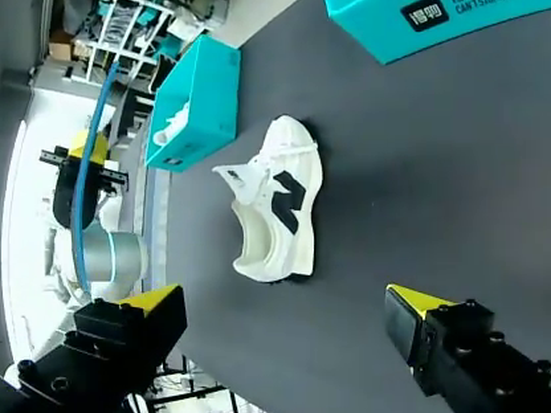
Is it more than 56 in from the camera to the spot at pixel (212, 203)?
=> No.
How far are the spot at pixel (110, 156) and the spot at pixel (480, 45) from each other?
=> Roughly 185 in.
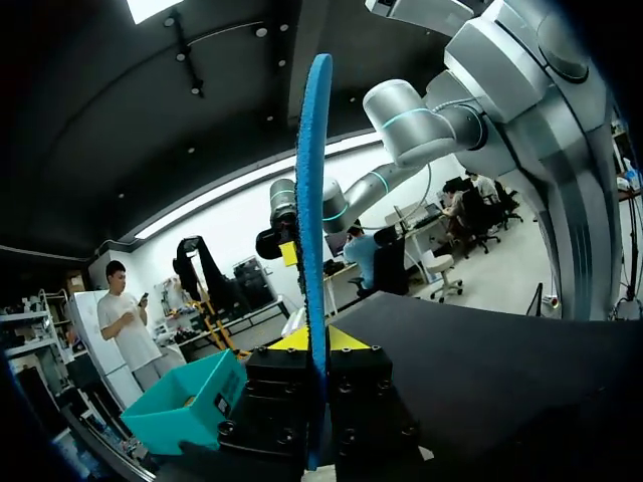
Is it more than 200 in from the camera to the spot at pixel (159, 338)?
=> No.
How far are the spot at pixel (354, 331) and the spot at pixel (288, 367) from each other?
=> Roughly 27 in.
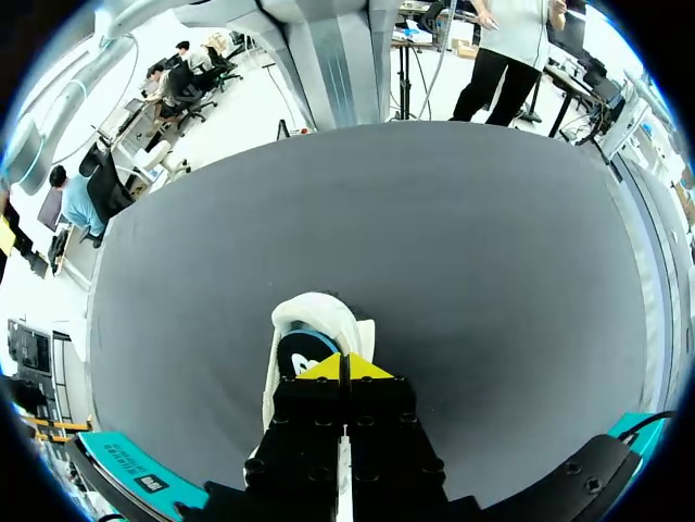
Is it more than 4 in from the camera to the spot at pixel (352, 306)?
=> Yes.
How far are the spot at pixel (352, 306) and the spot at pixel (458, 208) from each other?
=> Roughly 8 in.
